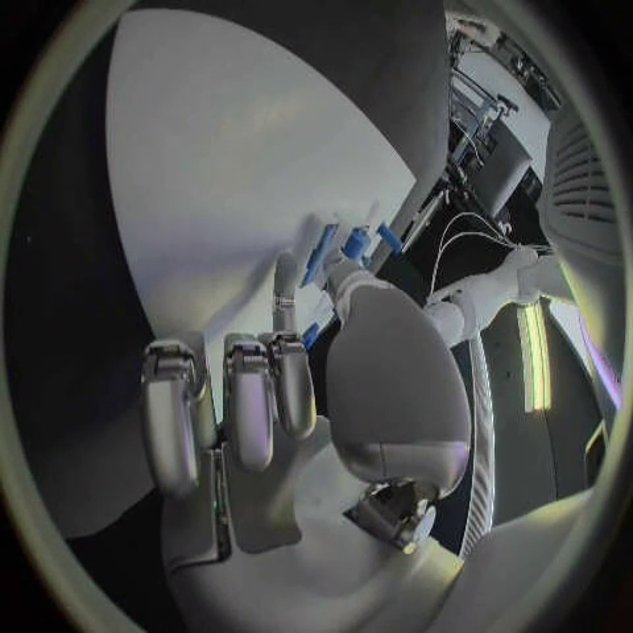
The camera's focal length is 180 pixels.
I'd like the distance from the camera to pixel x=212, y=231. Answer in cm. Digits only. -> 7.0
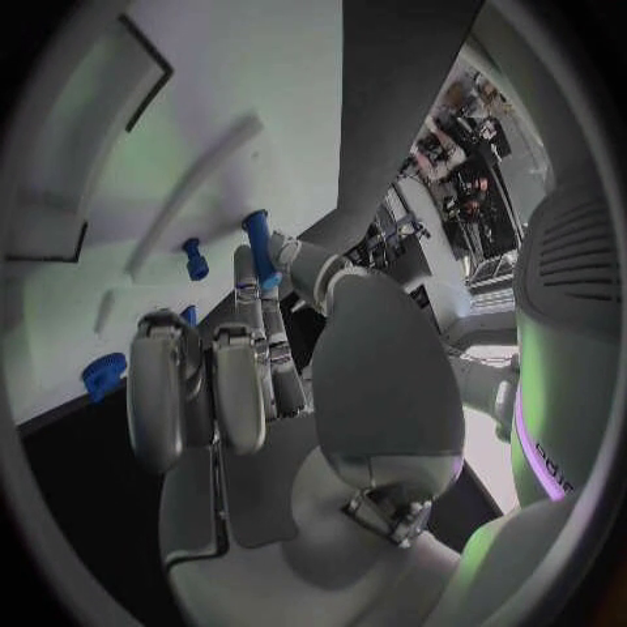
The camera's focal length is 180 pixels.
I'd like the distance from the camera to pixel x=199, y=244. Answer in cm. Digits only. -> 10.5
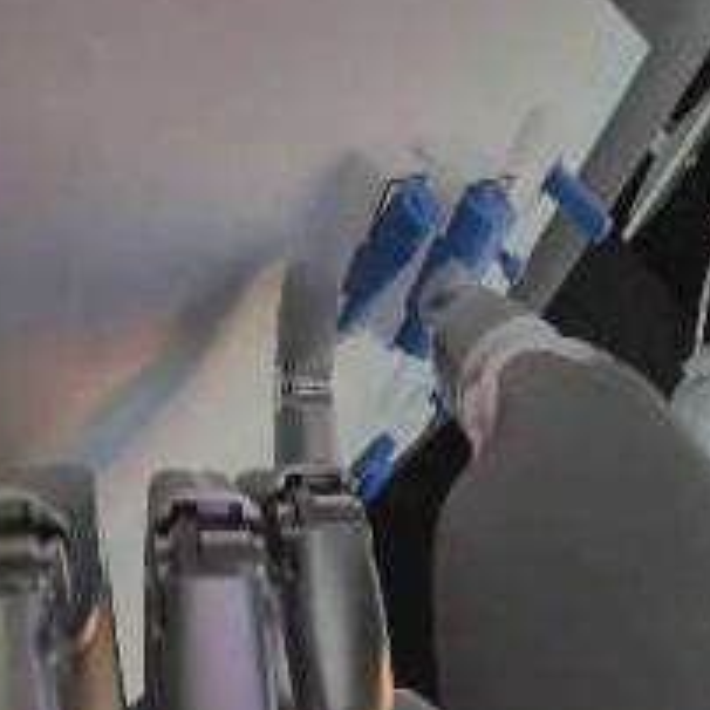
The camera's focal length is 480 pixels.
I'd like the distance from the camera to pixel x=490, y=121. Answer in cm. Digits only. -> 17.4
